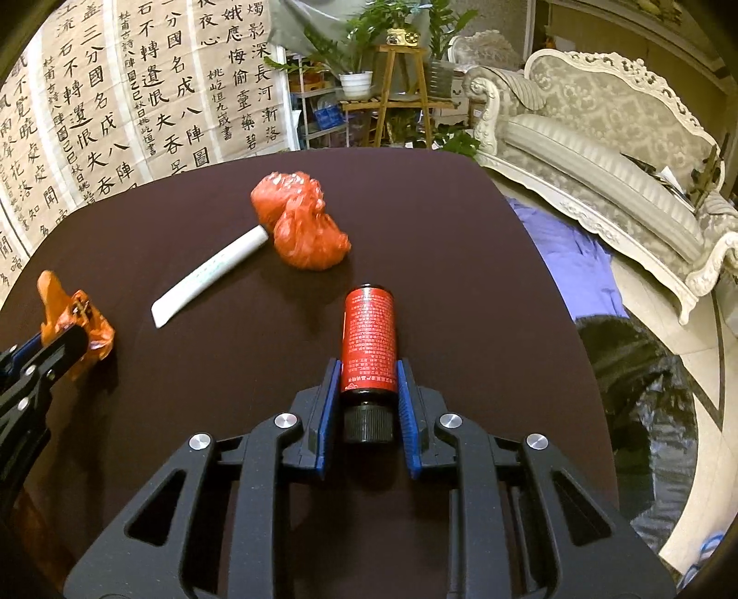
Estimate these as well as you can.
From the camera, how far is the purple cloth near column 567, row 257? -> I'd say 42.5 in.
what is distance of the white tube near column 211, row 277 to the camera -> 6.5 in, roughly.
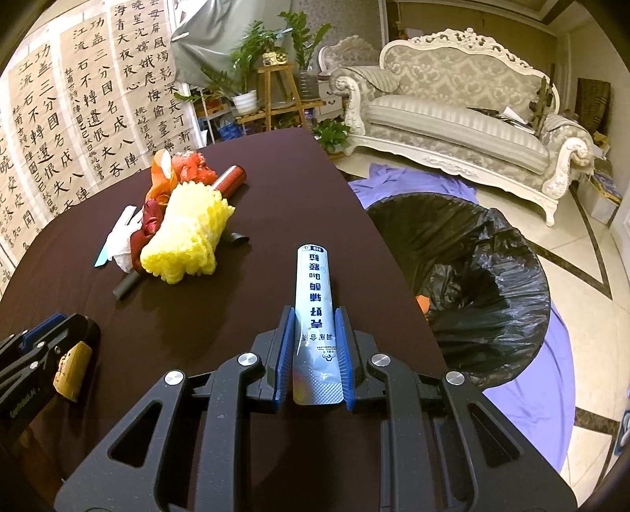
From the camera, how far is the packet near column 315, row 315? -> I'd say 4.6 in.
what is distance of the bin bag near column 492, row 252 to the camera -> 11.3 in, roughly.
